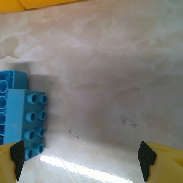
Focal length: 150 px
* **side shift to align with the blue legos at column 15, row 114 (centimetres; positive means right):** -5.6
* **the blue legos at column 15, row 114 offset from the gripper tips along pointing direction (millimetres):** 40
